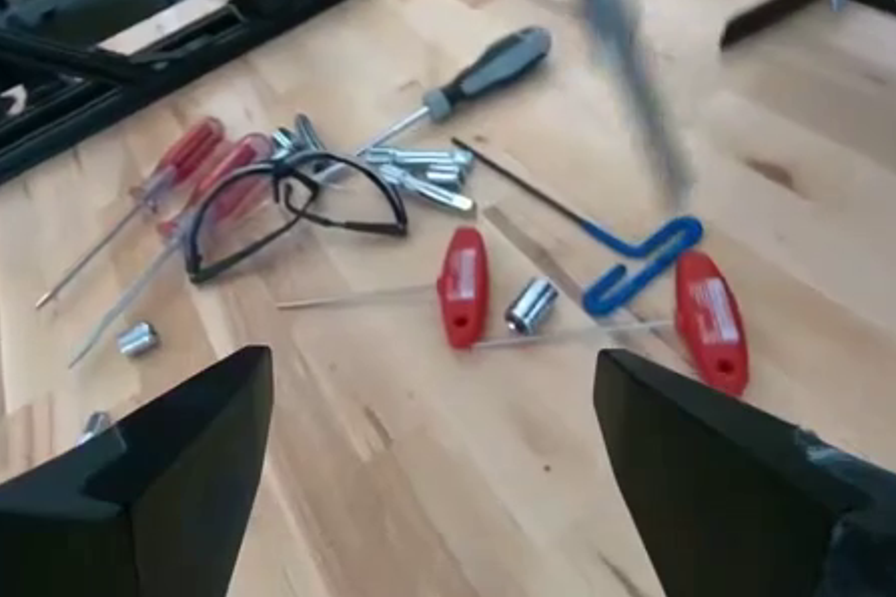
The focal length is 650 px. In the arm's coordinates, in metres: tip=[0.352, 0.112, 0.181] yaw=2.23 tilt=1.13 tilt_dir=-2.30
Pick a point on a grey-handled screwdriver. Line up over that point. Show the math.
Grey-handled screwdriver: at (494, 71)
Going straight down, the gripper lands: below the picture
Error right in the picture ~ 0.011 m
Error up in the picture ~ 0.337 m
Picture right, in the arm's axes = (cos(yaw), sin(yaw)) = (cos(2.23), sin(2.23)) = (-0.612, 0.790)
Picture up, in the arm's axes = (-sin(yaw), cos(yaw)) = (-0.790, -0.612)
Move = error right * picture right + error up * picture up = 0.011 * (-0.612, 0.790) + 0.337 * (-0.790, -0.612) = (-0.273, -0.198) m
Target = tip + move = (0.352, 0.112) + (-0.273, -0.198) = (0.079, -0.086) m
Distance to move = sqrt((-0.273)**2 + (-0.198)**2) = 0.337 m
Lined up to begin with (within 0.02 m)? 0.337 >= 0.02, so no
